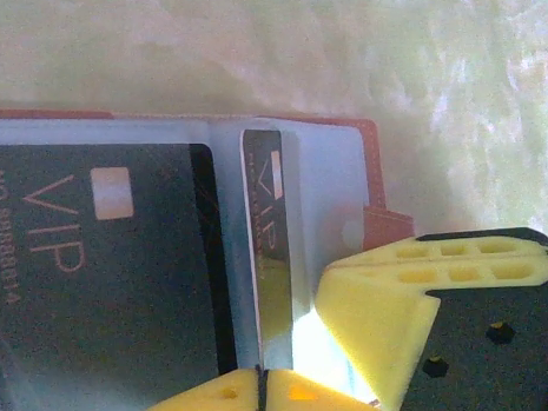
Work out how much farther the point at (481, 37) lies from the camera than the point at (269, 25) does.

4.0 inches.

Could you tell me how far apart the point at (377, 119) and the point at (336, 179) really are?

1.9 inches.

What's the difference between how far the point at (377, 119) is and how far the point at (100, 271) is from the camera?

3.6 inches.

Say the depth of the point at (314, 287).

5.6 inches.

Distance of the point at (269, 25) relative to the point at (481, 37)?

6.1 inches.

